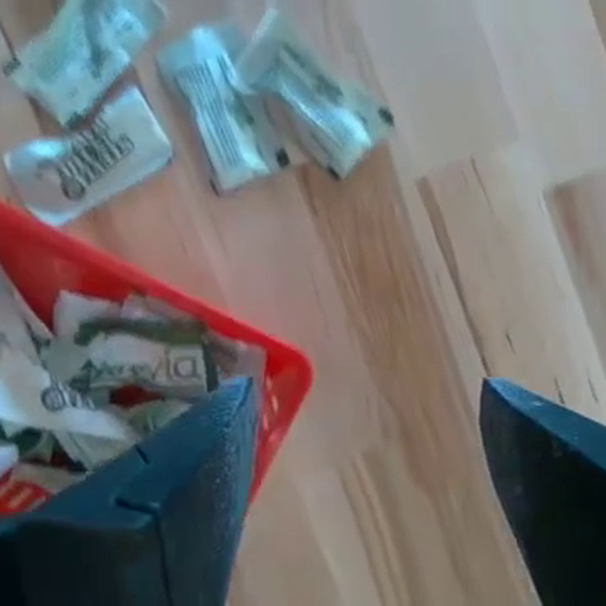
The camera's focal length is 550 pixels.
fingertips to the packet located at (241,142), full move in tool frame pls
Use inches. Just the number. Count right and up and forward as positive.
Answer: -1.7, 1.6, 4.9
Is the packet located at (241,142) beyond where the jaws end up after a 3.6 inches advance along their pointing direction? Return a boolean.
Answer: true
